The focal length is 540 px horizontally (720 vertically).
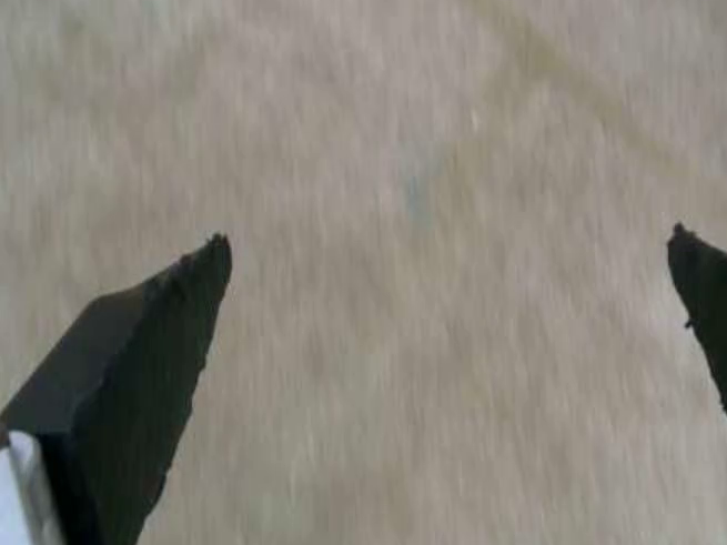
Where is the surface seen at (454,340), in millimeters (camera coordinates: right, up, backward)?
(65, -36, -378)

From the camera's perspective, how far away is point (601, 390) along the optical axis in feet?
1.275

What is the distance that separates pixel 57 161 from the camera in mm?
361

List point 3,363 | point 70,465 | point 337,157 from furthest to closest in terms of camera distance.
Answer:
point 337,157
point 3,363
point 70,465

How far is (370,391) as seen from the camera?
34.9cm

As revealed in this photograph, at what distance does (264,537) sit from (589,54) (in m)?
0.474

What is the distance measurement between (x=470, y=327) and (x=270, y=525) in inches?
6.61

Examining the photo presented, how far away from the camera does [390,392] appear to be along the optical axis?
1.152 feet

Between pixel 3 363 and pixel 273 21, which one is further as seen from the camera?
pixel 273 21

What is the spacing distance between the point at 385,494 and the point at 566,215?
0.245m

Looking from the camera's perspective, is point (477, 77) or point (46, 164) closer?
point (46, 164)

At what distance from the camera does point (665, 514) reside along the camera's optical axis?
0.360m

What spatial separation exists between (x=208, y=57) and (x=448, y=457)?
0.287 m

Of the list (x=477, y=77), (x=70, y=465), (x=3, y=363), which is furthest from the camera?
(x=477, y=77)

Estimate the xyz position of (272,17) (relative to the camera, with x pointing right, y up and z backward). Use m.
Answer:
(-0.075, 0.161, -0.458)

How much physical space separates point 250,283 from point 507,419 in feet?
0.607

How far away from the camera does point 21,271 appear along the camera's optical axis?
330mm

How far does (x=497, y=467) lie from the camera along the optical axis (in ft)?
1.137

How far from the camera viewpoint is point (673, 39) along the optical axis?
0.603 metres

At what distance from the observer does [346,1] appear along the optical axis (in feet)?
1.599

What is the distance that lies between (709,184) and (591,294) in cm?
20.5

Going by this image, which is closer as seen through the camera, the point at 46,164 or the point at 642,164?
the point at 46,164

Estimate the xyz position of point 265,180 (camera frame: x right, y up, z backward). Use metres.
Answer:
(-0.069, 0.050, -0.393)
